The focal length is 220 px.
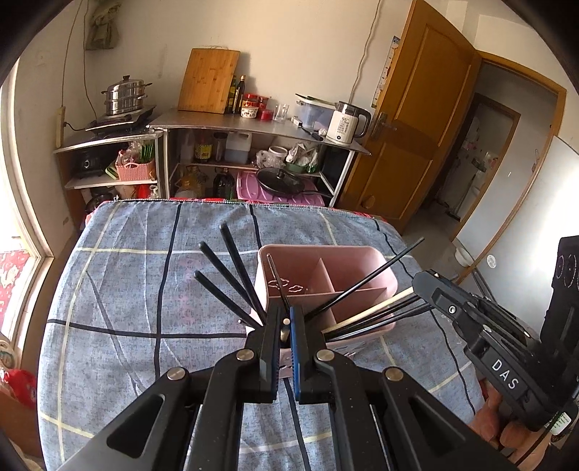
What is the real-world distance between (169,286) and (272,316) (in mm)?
259

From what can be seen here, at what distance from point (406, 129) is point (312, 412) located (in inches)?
61.62

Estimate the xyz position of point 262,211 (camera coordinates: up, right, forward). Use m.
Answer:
(0.094, -0.053, 0.491)

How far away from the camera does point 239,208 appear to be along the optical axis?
18.63 inches

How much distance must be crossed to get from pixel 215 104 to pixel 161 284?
1266 mm

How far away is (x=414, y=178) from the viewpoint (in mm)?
1460

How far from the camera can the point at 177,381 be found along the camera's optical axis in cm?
6.2

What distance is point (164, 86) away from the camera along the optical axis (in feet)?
3.107

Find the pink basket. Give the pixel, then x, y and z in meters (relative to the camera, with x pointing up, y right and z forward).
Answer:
(362, 261), at (-0.009, 0.092, 0.262)

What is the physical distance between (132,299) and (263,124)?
1.156 m

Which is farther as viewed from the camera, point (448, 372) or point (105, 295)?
point (448, 372)

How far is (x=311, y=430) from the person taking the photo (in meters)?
0.208

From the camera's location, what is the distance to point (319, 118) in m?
1.164

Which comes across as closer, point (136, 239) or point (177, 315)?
point (177, 315)

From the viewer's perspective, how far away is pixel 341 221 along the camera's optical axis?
533mm

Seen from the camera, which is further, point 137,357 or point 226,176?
point 226,176

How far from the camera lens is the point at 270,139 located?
139.5cm

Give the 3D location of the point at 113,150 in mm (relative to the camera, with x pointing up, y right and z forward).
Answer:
(587, -985, 869)
